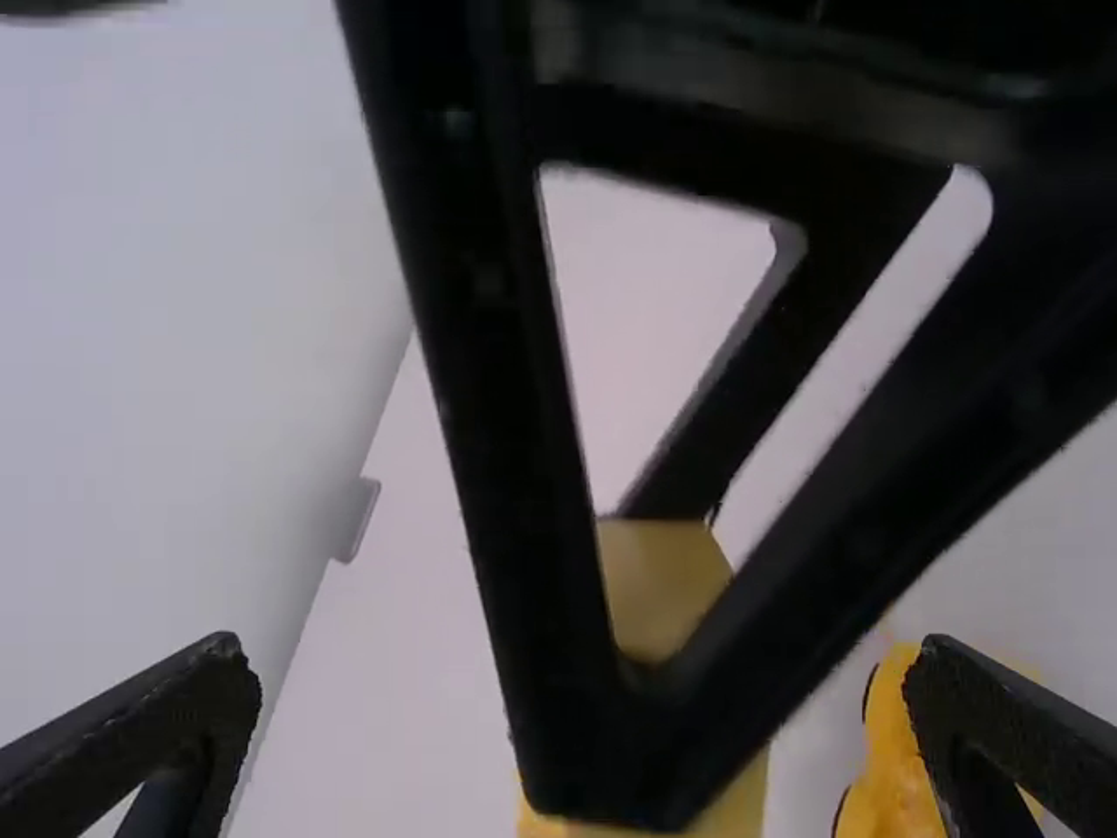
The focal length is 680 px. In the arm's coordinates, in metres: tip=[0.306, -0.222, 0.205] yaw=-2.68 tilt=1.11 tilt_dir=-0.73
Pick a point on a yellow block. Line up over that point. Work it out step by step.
Yellow block: pixel (665, 568)
Going straight down, the gripper lands at: (946, 762)
Gap right in the image ≈ 0.022 m, after correcting for the viewing angle (in raw pixels, the point is left of the landing spot)
Gap up in the image ≈ 0.007 m
Image right, in the arm's axes = (cos(yaw), sin(yaw)) = (cos(-2.68), sin(-2.68)) = (-0.895, -0.445)
Image up, in the arm's axes = (-sin(yaw), cos(yaw)) = (0.445, -0.895)
Move = gap right × image right + gap up × image up = 0.022 × (-0.895, -0.445) + 0.007 × (0.445, -0.895) = (-0.017, -0.016) m
New position = tip + move = (0.306, -0.222) + (-0.017, -0.016) = (0.289, -0.238) m
Length of the move = √((-0.017)² + (-0.016)²) = 0.023 m
Already lined up (within 0.02 m)? 0.023 ≥ 0.02, so no
